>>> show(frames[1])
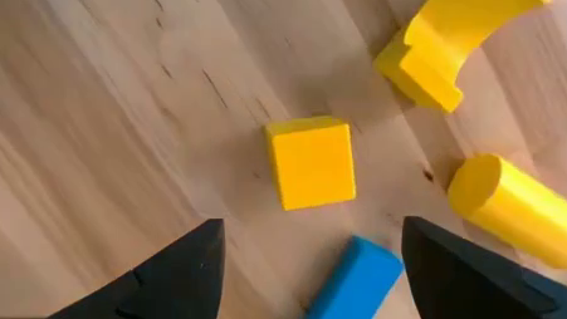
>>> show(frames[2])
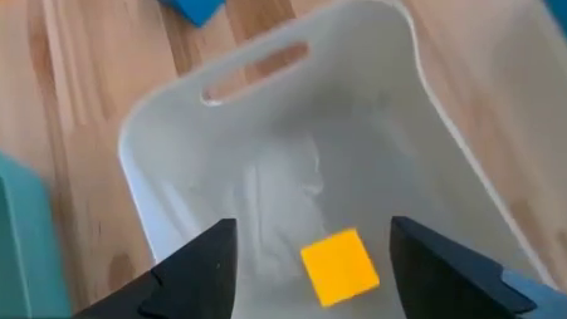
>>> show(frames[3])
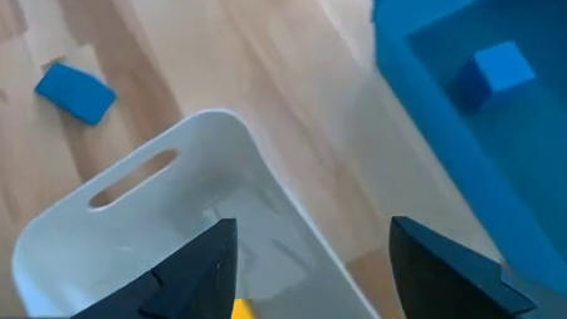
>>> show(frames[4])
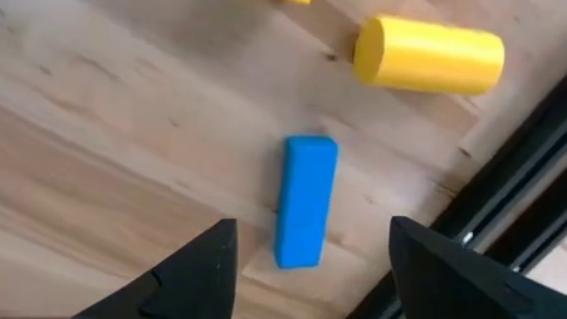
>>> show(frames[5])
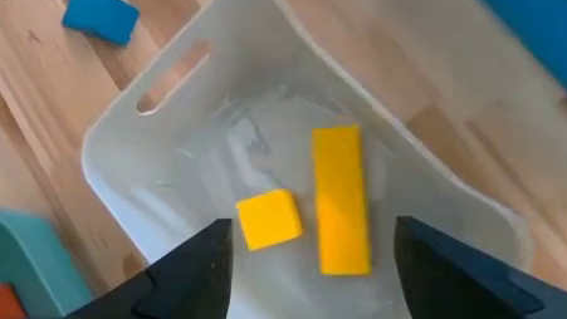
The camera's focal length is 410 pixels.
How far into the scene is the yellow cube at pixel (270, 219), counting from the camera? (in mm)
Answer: approximately 251 mm
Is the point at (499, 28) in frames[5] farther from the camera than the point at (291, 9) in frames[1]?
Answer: yes
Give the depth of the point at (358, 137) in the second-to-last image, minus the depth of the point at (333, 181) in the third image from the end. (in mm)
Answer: -64 mm
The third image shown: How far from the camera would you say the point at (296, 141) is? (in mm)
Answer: approximately 296 mm
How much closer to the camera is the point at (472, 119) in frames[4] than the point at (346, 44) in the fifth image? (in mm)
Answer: 47 mm
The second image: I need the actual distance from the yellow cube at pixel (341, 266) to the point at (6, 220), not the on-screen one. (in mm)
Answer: approximately 218 mm
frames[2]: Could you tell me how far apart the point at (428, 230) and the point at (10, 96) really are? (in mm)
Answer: approximately 310 mm
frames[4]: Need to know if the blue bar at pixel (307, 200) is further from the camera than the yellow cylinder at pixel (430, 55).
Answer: yes
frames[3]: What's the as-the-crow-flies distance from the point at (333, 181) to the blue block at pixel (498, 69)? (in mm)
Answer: approximately 129 mm
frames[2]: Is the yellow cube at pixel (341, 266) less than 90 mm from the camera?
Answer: no
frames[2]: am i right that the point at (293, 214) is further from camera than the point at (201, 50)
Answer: no
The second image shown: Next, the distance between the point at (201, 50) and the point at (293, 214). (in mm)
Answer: approximately 129 mm
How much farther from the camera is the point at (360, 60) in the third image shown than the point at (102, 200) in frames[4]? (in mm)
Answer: 104 mm
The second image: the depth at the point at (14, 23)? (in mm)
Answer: approximately 308 mm
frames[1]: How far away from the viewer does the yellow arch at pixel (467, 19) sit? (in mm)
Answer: approximately 166 mm
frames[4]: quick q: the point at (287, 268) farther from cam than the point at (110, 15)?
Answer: yes
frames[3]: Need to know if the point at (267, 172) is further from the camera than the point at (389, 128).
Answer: no
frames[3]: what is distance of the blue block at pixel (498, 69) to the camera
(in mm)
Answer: approximately 265 mm
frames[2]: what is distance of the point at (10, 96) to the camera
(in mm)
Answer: approximately 291 mm
